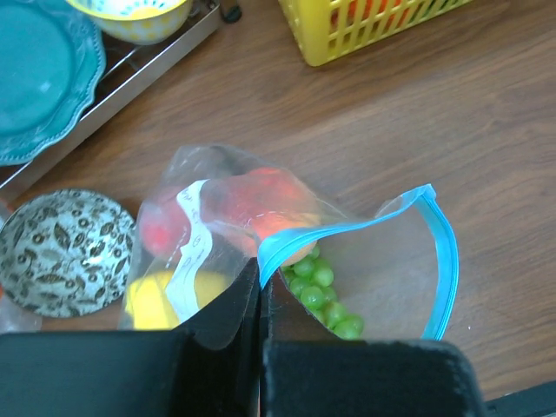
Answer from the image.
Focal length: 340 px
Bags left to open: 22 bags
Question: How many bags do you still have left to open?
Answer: 22 bags

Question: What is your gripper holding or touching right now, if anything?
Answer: It is touching the blue-edged rim of a clear plastic bag.

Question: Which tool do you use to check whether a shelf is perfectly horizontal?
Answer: A spirit level

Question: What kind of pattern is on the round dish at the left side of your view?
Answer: A dark leaf pattern

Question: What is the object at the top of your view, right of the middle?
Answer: A yellow plastic basket

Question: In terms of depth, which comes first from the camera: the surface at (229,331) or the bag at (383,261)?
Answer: Going with the surface at (229,331).

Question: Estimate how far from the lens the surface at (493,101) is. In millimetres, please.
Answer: Looks like 347 mm.

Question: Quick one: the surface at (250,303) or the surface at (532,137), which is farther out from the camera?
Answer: That's the surface at (532,137).

